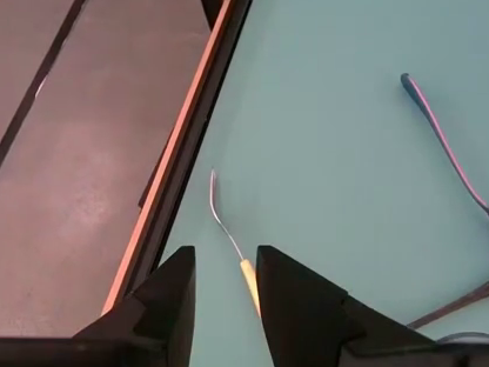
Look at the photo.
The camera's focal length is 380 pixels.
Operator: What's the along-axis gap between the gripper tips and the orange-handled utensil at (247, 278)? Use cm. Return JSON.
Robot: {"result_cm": 17.3}
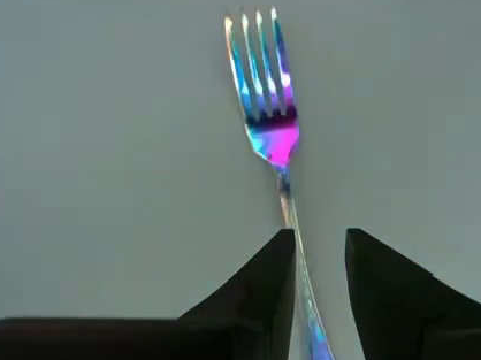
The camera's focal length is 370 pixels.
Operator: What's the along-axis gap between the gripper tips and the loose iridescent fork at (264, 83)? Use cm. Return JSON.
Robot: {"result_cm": 7.4}
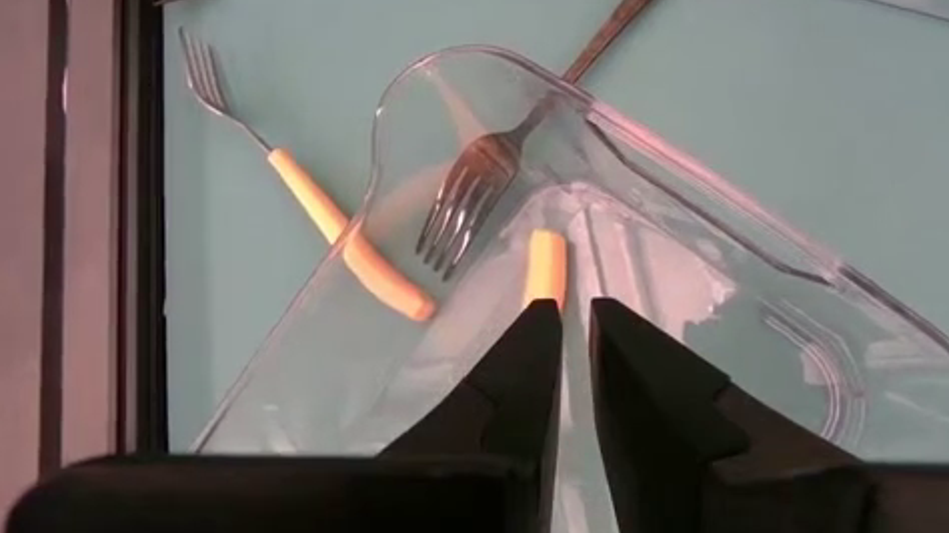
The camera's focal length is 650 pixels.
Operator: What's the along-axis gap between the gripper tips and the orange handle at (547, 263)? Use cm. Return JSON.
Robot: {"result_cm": 13.2}
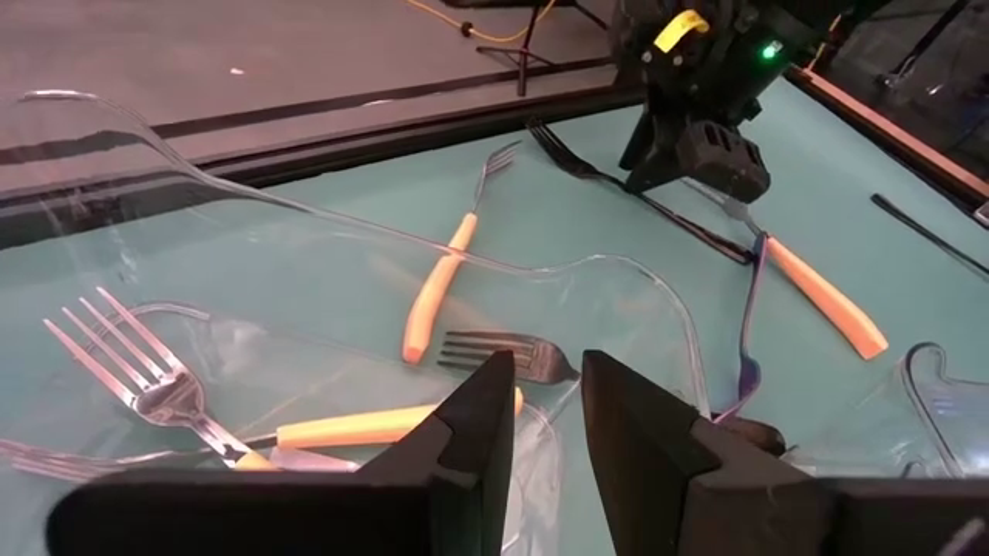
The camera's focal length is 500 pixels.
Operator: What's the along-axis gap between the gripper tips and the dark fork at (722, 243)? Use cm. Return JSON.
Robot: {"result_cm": 28.3}
